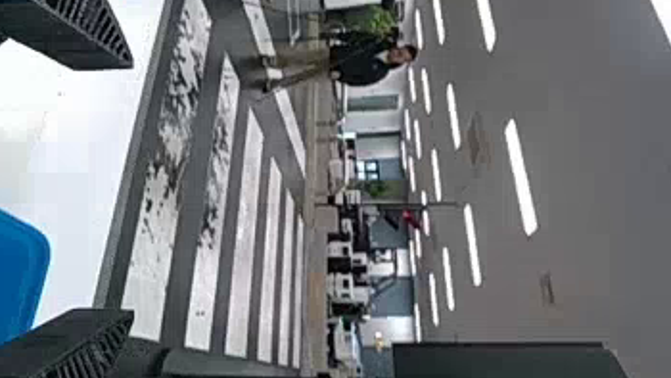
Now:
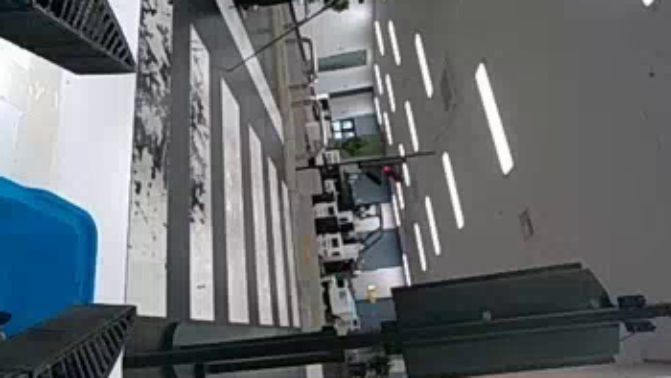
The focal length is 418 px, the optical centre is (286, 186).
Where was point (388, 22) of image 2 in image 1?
[421, 69]
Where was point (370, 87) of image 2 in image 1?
[398, 131]
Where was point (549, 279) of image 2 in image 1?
[565, 356]
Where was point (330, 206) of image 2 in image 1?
[345, 246]
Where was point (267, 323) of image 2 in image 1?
[265, 360]
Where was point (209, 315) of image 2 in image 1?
[205, 344]
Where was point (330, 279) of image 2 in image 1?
[337, 321]
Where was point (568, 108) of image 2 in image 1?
[600, 174]
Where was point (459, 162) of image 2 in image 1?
[481, 216]
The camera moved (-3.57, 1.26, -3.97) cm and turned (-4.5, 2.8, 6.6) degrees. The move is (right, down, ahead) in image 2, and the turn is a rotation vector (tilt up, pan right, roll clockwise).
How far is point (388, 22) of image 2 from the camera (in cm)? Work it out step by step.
In image 1: (421, 69)
Lens distortion: small
With the camera's turn undone = (421, 69) rotated by (4.5, -2.8, -6.6) degrees = (386, 21)
Parallax in x = 386 - 388 = -2 px, too small to triangulate
Depth by eye ≈ 803.0 cm
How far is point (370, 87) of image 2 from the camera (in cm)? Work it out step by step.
In image 1: (398, 131)
Lens distortion: small
With the camera's turn undone = (398, 131) rotated by (4.5, -2.8, -6.6) degrees = (369, 87)
Parallax in x = 369 - 370 = -1 px, too small to triangulate
Depth by eye ≈ 880.5 cm
